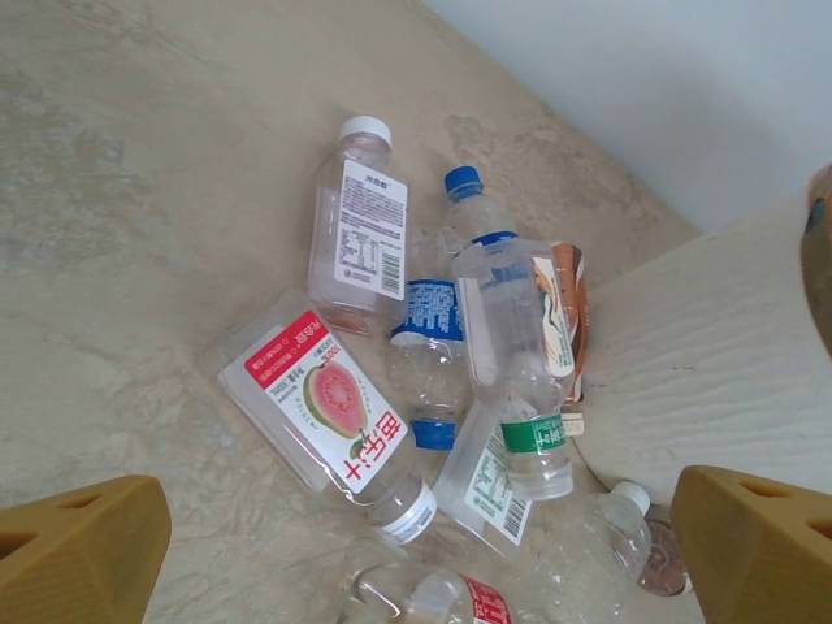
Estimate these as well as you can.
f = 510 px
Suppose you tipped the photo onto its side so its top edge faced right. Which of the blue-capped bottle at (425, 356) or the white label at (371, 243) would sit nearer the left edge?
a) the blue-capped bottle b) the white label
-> a
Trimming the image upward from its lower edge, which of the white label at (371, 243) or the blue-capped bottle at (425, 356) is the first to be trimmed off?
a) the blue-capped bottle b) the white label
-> a
